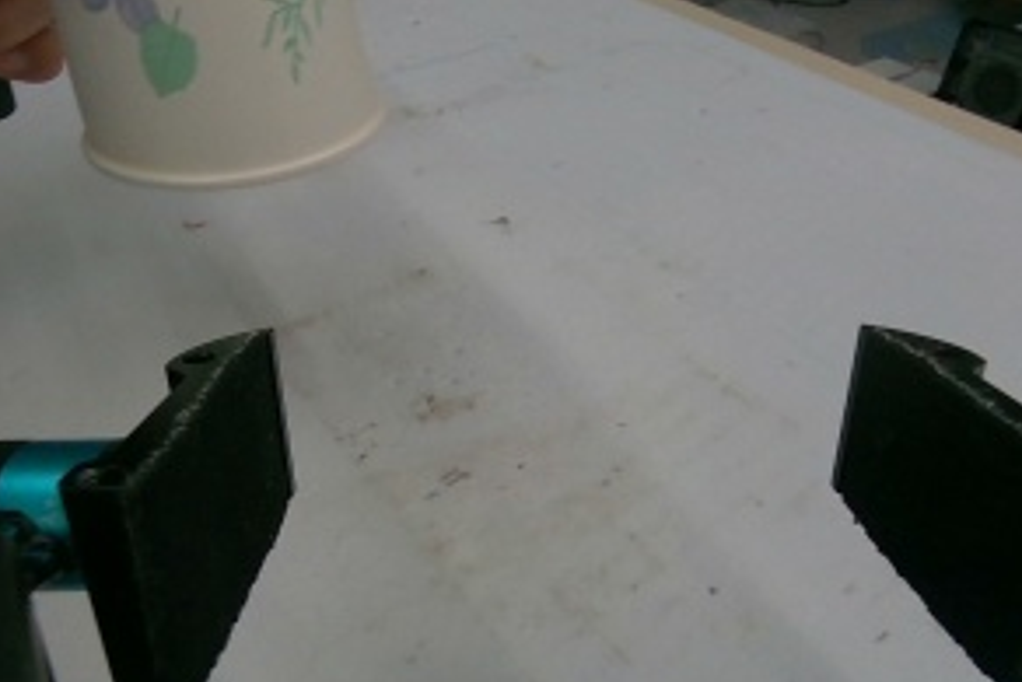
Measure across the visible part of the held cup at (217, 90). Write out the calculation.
Actual size ≈ 6.4 cm
Edge pixels: (75, 90), (376, 90)
Size in the image = 376 - 75 = 301 px
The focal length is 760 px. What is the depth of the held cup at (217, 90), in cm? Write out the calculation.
Depth = focal length · actual size / size in the image = 760 · 6.4 / 301 = 16.2 cm
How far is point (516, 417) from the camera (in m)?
0.25
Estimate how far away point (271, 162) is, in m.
0.16
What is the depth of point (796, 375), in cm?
26.8
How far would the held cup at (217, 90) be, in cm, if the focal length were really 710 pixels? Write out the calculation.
Depth = focal length · actual size / size in the image = 710 · 6.4 / 301 = 15.1 cm
